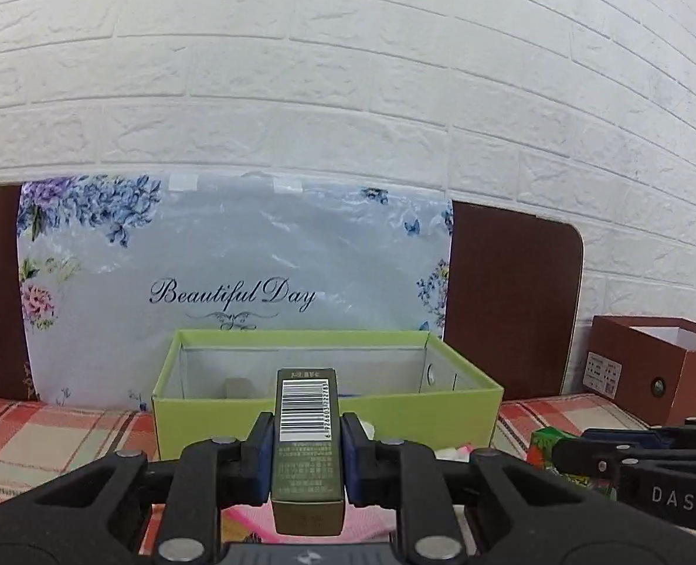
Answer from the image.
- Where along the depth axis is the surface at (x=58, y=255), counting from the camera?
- Roughly 379 mm
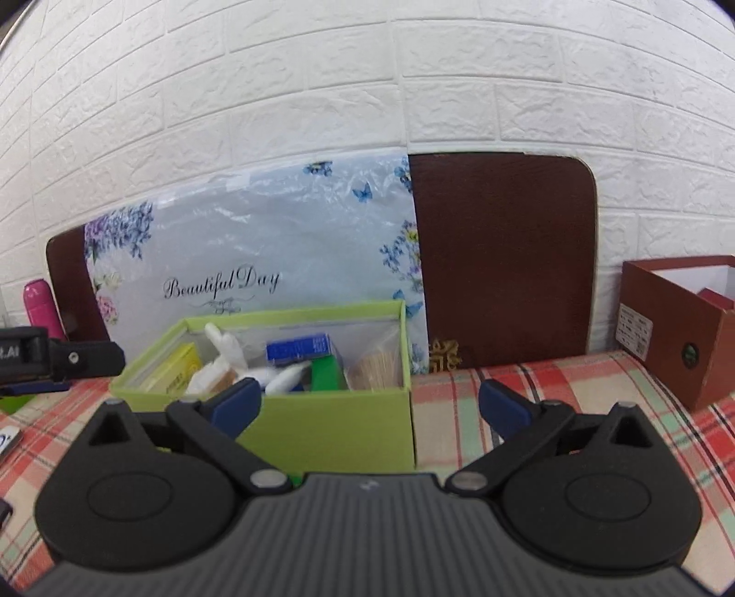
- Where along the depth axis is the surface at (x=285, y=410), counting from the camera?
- Roughly 225 mm
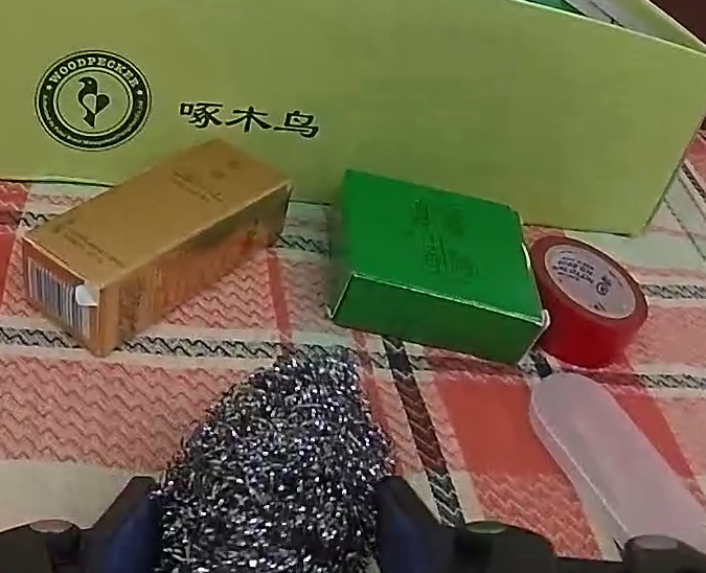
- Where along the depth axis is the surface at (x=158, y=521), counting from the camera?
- Roughly 129 mm
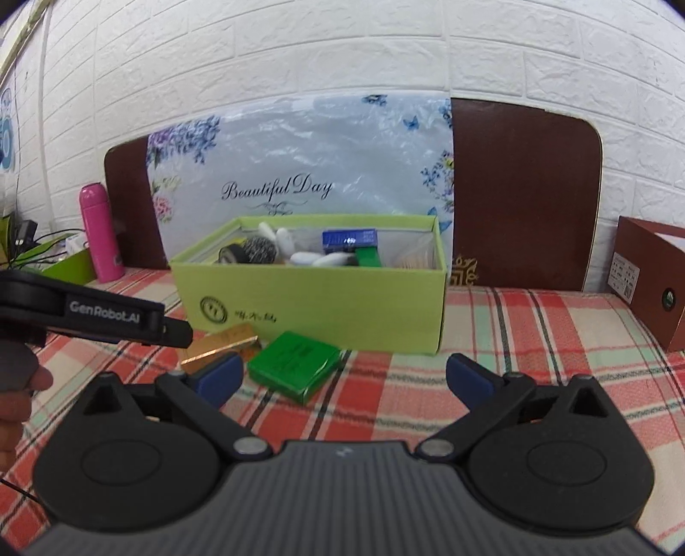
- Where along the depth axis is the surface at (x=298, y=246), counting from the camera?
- Roughly 428 mm
